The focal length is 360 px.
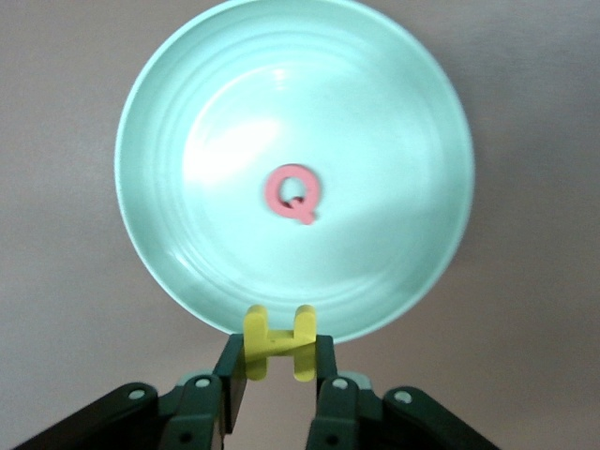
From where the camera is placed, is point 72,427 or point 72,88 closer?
point 72,427

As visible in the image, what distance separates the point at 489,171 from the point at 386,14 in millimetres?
109

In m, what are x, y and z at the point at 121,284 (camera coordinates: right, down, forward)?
(-0.129, 0.039, 0.257)

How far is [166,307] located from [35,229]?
0.341 ft

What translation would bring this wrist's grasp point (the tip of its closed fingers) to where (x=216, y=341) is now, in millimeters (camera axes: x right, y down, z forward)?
(-53, 20, 101)

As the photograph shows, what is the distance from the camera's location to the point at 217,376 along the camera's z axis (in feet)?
0.401

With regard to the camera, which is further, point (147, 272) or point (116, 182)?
point (147, 272)

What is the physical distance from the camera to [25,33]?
21.2 centimetres

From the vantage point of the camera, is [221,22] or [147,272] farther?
[147,272]

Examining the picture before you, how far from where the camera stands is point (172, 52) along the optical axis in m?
0.188

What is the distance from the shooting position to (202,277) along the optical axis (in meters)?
0.238

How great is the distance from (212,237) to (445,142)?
0.151 m

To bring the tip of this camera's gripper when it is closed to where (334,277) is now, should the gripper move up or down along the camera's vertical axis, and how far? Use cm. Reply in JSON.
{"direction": "up", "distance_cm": 3.0}

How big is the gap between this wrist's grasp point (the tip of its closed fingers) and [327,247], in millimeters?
89

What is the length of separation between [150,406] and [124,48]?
199 mm

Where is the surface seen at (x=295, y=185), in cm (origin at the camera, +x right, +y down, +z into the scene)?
(-0.4, -2.7, 22.2)

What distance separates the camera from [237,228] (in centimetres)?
23.4

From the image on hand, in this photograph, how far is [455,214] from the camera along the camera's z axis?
202mm

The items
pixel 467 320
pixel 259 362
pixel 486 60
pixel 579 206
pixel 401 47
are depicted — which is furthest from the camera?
pixel 467 320

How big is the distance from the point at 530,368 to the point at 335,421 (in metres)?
0.231

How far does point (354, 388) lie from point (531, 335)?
7.70 inches

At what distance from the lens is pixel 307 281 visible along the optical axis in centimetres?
24.1

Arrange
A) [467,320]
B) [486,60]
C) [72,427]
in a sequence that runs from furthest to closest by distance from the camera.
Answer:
[467,320] > [486,60] > [72,427]

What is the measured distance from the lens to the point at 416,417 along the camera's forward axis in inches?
3.92

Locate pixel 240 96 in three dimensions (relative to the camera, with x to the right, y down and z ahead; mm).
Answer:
(-36, -77, 211)

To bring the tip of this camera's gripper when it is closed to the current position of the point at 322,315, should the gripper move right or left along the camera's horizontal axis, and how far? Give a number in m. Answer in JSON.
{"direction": "right", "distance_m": 0.023}

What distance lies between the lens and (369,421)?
0.107 metres
